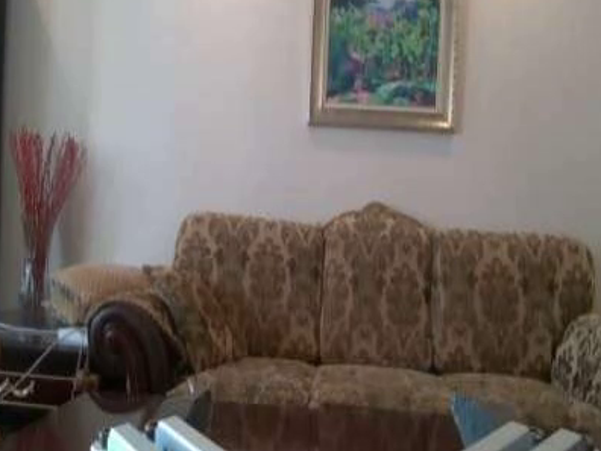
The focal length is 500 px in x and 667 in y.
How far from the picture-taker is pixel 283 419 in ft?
4.33

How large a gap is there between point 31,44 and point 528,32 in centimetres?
287.9

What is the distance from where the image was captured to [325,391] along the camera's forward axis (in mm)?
1852

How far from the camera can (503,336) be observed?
2.31 meters

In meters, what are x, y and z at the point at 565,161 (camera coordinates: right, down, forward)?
(1.449, -0.260, 2.695)

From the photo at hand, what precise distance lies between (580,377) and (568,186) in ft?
3.20

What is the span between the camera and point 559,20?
2.73m

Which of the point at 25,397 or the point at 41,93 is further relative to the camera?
the point at 41,93

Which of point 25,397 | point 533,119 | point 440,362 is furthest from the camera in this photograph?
point 533,119

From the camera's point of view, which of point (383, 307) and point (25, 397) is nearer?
point (25, 397)

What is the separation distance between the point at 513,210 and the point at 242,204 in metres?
1.50

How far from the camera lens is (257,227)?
8.284 ft

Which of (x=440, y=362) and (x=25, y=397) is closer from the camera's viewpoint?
(x=25, y=397)

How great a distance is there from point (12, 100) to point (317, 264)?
2.00 meters

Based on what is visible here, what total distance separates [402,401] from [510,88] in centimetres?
162.9

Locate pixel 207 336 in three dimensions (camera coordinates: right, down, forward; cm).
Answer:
(-38.6, 34.6, 205.0)

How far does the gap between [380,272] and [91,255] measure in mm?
1665

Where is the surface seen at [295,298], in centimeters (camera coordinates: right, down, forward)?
(-2.4, 26.9, 242.6)

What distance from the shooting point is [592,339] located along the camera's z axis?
2.06 m

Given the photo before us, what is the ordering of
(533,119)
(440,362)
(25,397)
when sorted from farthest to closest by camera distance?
(533,119) → (440,362) → (25,397)

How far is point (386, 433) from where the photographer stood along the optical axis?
4.108 ft

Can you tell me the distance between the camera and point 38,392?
200.3 centimetres

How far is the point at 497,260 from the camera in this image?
238.3 centimetres
